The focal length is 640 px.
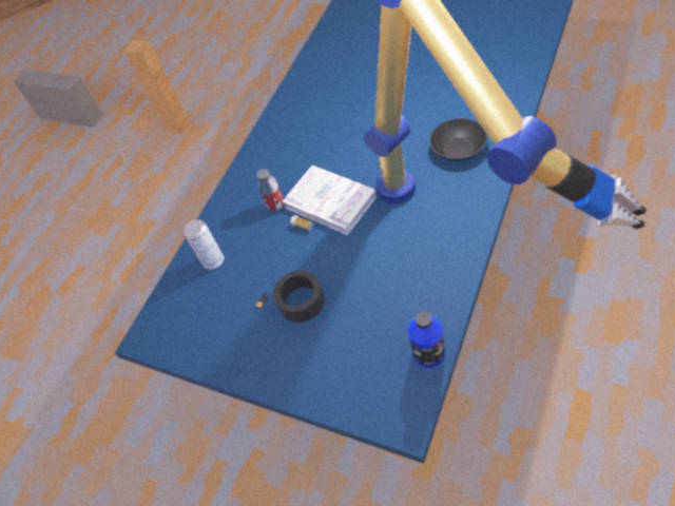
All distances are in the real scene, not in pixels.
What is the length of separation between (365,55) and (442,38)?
923 mm

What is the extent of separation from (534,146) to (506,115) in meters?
0.062

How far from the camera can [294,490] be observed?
6.293ft

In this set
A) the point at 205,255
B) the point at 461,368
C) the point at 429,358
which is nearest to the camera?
the point at 429,358

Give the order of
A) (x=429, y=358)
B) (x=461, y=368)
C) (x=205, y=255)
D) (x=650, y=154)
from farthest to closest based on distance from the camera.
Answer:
1. (x=650, y=154)
2. (x=461, y=368)
3. (x=205, y=255)
4. (x=429, y=358)

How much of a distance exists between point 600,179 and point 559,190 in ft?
0.252

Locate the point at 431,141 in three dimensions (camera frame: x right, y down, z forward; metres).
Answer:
(0.230, -0.272, 1.578)

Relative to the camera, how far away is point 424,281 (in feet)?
4.559

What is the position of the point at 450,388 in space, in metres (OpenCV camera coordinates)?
(0.353, 0.423, 2.017)

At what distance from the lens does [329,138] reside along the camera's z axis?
1.701 metres

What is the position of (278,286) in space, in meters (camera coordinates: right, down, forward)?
(-0.128, 0.072, 1.394)

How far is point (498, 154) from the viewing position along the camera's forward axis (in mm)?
958

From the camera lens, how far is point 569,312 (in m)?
2.095

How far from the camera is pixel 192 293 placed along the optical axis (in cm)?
148.7

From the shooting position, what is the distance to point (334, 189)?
155.8 centimetres

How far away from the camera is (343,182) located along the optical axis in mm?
1565

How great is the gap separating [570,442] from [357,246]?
0.916m

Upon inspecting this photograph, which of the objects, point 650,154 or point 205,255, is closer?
point 205,255

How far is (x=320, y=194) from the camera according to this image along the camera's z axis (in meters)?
1.557

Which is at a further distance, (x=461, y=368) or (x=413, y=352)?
(x=461, y=368)

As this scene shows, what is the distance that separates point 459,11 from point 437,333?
1136mm

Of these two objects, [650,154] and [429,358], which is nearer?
[429,358]

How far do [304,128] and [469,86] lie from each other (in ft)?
2.703
